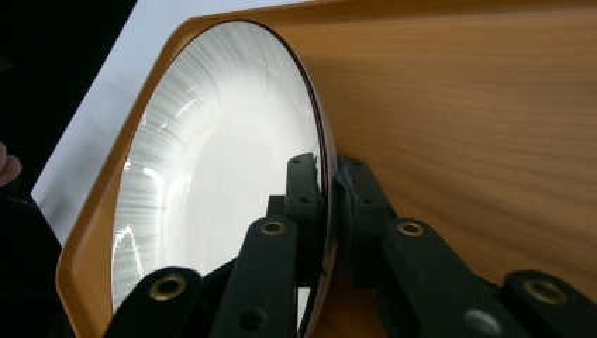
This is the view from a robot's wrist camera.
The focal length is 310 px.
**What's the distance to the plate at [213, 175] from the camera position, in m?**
Its depth is about 0.181m.

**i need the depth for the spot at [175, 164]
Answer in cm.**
The camera is 20.0cm from the spot at [175, 164].

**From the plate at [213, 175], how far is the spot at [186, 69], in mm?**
About 70mm.

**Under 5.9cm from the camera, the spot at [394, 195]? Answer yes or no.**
no

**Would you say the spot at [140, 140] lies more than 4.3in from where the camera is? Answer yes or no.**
yes

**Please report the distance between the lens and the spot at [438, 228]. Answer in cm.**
Estimated at 11.8cm.

